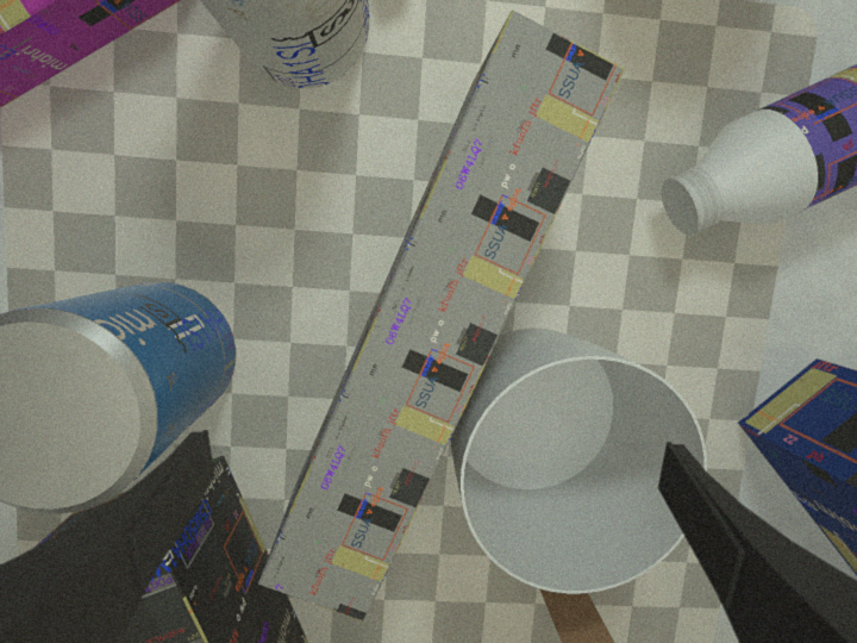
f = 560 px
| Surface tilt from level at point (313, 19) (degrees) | 90 |
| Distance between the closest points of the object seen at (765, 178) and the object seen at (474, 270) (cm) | 6.0 |
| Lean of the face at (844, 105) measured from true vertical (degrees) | 58 |
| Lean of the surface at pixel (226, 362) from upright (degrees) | 0 |
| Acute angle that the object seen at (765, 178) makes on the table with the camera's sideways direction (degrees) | 25 |
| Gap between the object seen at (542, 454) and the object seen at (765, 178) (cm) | 7.1 |
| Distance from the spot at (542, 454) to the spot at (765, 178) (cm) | 17.8 |
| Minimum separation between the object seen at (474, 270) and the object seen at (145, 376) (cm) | 5.4 |
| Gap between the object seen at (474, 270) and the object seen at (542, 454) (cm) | 0.7 |
